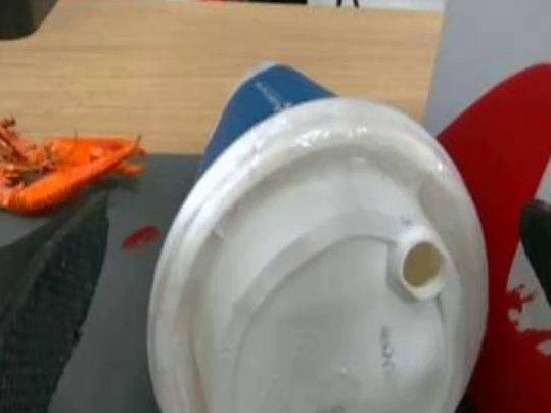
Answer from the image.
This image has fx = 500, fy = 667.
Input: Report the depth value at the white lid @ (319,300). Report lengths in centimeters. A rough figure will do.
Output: 11
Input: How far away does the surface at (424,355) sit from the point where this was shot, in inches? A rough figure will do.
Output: 5
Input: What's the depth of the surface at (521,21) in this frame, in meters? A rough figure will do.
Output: 0.12
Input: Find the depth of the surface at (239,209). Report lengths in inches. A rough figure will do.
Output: 4
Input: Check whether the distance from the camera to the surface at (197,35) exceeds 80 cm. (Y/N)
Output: N
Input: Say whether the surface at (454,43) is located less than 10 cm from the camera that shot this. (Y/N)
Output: N
